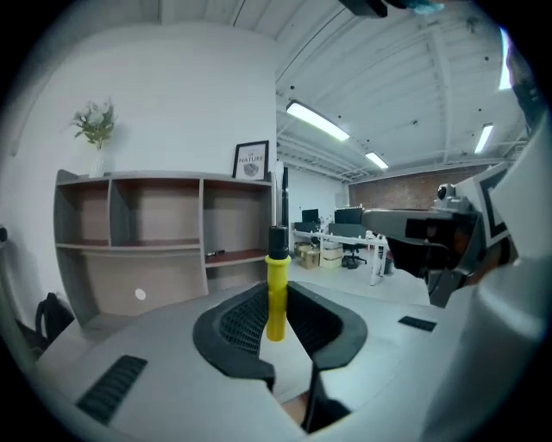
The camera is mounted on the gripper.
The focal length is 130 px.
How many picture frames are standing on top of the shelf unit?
There is one picture frame on top of the shelf unit.
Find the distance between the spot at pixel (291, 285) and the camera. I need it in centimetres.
It's roughly 9.9 cm from the lens.
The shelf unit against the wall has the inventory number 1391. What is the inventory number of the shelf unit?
1391
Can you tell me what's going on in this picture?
A gripper with dark, ribbed fingers holds an upright yellow object with a black top in an office-like room with a shelf unit, desks and ceiling lights.
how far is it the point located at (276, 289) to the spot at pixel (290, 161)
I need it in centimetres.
385.6 cm
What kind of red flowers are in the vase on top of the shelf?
The flowers in the vase aren't red; they are whitish with green leaves.
